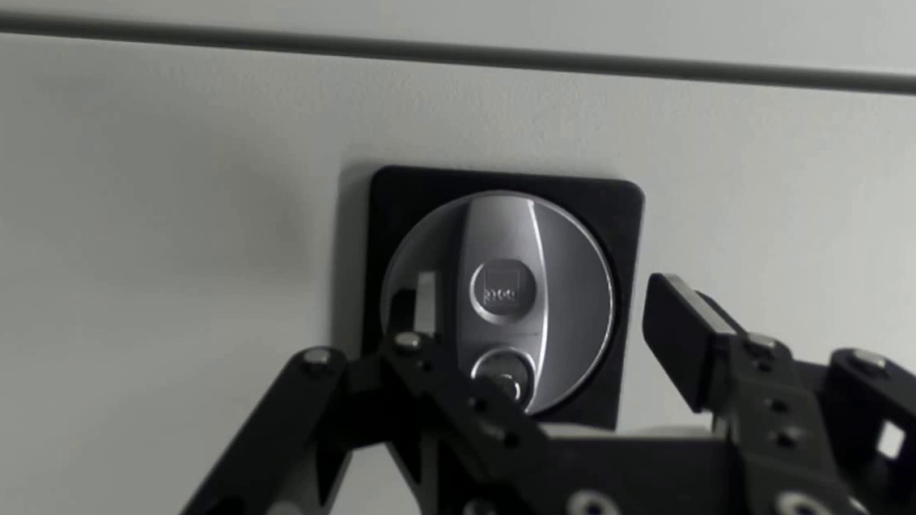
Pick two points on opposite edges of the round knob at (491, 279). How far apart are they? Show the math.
True size ≈ 7.3 cm
Edge pixels: (409, 232), (606, 346)
Apparent size = √((606 - 409)² + (346 - 232)²) = 228 px
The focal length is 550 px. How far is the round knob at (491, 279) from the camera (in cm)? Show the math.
Depth = focal length × true size / apparent size = 550 × 7.3 / 228 = 17.6 cm
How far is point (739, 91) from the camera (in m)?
0.177
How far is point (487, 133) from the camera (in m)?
0.175
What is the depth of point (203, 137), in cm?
17.4
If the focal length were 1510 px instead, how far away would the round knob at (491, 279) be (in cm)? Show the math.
Depth = focal length × true size / apparent size = 1510 × 7.3 / 228 = 48.3 cm
